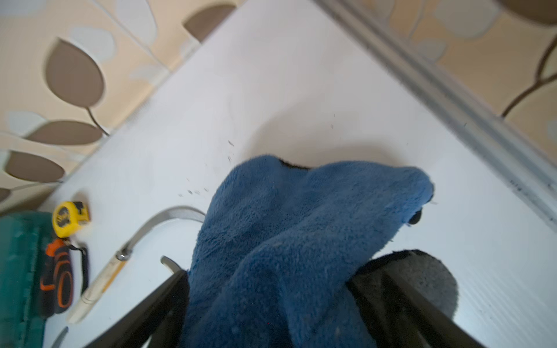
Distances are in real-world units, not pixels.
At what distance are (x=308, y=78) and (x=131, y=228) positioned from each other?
0.380 metres

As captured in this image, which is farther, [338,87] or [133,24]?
[133,24]

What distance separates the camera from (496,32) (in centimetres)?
16.5

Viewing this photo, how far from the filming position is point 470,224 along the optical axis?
199 millimetres

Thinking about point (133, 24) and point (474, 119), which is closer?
point (474, 119)

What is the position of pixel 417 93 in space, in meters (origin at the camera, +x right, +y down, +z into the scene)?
(0.167, -0.089, 0.243)

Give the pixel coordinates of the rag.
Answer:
[286, 225]

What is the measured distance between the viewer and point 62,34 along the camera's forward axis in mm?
281

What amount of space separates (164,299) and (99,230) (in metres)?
0.421

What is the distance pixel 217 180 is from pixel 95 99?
287mm

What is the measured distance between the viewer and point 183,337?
0.082 m

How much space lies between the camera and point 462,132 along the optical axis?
220mm

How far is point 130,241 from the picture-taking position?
0.334 metres

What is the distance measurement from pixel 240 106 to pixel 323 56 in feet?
0.475

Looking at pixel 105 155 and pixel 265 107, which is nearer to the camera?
pixel 265 107

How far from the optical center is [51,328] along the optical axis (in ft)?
1.172

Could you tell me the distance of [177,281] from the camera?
8.9 centimetres

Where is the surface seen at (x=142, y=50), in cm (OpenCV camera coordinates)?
(-25.0, -19.8, 34.6)
